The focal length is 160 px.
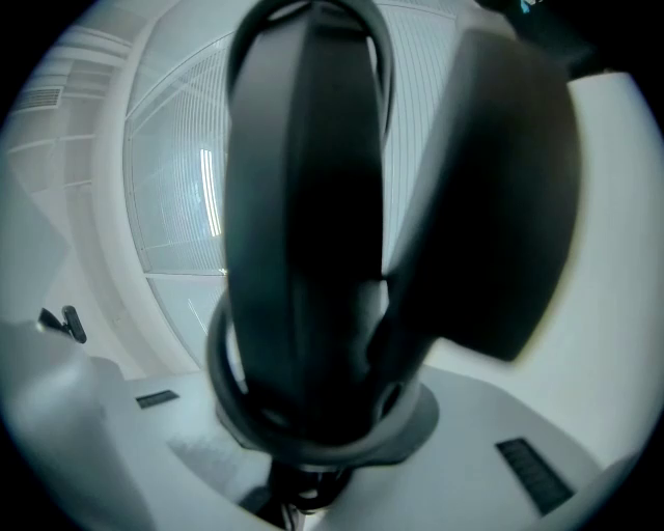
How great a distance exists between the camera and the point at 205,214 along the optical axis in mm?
489

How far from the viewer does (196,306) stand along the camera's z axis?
28.15 inches

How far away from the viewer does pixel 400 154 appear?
43.5 centimetres

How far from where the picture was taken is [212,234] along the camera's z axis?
52.2 cm

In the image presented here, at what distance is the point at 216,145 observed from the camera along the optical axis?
0.382 meters

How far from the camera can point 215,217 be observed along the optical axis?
490 millimetres

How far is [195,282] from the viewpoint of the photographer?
2.087ft

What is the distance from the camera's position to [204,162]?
429 mm

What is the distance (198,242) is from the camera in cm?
54.4
